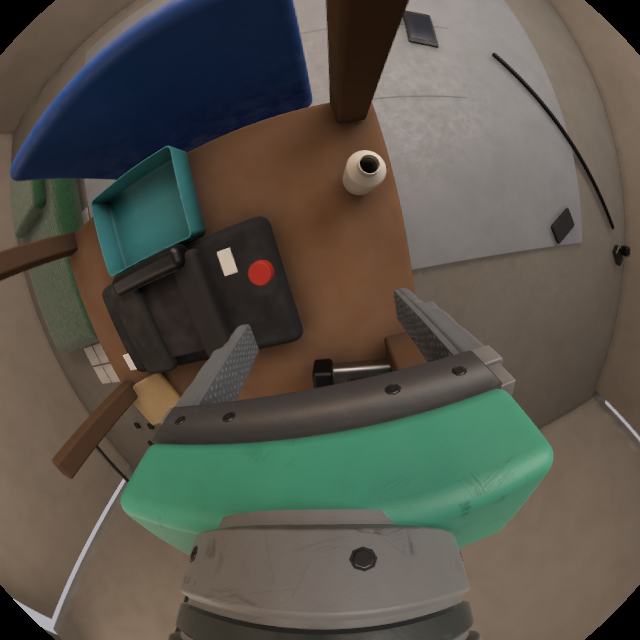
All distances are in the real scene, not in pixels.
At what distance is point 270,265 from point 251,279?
2.7 cm

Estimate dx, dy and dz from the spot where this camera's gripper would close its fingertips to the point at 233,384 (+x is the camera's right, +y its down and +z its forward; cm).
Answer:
(-5.4, 3.7, -4.7)

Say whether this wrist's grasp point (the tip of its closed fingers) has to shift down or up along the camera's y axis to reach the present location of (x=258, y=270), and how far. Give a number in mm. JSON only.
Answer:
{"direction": "up", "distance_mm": 57}

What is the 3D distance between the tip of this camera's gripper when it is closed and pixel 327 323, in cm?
20.8

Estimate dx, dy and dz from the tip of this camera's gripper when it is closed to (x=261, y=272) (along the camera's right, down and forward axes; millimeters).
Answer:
(-68, -55, 88)

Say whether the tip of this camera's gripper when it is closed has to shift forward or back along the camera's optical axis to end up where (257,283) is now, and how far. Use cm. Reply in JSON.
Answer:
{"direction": "forward", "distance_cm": 9.3}

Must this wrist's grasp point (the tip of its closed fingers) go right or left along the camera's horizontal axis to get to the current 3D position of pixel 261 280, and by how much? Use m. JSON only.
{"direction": "left", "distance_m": 0.069}

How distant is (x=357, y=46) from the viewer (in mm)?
105

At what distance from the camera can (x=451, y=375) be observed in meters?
0.063

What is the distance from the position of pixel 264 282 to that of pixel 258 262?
0.95 inches

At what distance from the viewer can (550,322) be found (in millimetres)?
1147

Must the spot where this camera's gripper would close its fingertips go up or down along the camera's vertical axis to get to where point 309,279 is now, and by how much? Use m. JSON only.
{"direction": "up", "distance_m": 0.061}

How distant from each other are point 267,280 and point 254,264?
0.078 ft

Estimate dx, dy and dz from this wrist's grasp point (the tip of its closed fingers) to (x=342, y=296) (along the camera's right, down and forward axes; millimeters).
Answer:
(32, -37, 190)

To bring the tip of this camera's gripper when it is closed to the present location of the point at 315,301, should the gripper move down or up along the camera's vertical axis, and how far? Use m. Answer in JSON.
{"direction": "up", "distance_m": 0.029}

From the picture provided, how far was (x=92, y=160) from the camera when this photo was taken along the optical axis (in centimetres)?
28.7

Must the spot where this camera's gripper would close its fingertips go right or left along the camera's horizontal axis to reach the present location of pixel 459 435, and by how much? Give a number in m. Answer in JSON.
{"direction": "right", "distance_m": 0.028}

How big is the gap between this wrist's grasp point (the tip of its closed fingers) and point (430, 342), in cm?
8.9

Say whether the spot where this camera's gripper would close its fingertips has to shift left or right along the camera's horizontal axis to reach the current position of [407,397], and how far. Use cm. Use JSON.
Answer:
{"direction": "right", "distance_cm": 2.1}

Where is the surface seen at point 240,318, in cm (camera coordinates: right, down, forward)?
(-11.8, -0.2, 35.9)
